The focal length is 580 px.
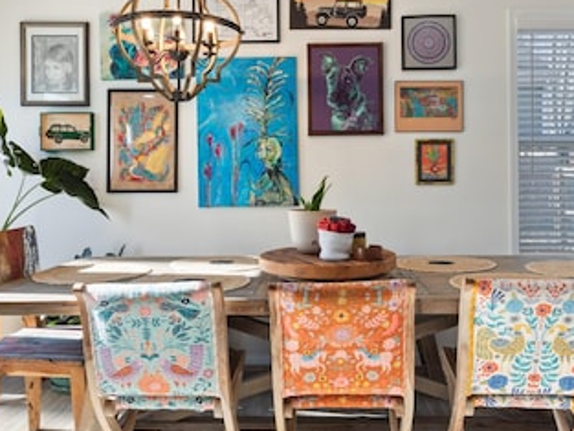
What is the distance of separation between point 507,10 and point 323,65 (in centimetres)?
118

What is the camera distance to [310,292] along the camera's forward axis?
170 cm

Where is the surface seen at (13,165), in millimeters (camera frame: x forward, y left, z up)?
(3386, 1553, 288)

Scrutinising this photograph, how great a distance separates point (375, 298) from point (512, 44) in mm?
2460

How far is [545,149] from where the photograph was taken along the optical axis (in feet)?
11.6

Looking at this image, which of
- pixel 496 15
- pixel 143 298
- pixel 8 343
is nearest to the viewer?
pixel 143 298

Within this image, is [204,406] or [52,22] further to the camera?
[52,22]

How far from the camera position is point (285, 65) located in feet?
11.5

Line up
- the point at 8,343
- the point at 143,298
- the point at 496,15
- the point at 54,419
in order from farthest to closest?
the point at 496,15, the point at 54,419, the point at 8,343, the point at 143,298

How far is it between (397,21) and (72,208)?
7.57 ft

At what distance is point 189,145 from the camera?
358 cm

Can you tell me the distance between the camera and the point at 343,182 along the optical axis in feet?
11.7

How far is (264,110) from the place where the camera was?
3.52 m

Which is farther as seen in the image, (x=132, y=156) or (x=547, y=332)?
(x=132, y=156)

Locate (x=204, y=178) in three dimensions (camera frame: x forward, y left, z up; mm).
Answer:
(3579, 499, 229)

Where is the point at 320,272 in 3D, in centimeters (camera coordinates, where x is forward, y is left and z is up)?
(221, -13, -21)

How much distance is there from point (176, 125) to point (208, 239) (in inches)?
28.4

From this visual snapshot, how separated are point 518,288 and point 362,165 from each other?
1.93 m

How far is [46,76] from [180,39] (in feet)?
6.27

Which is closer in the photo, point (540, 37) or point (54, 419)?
point (54, 419)

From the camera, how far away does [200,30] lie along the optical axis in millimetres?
2034

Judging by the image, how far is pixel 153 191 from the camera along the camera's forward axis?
11.8ft

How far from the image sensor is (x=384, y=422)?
8.13 ft
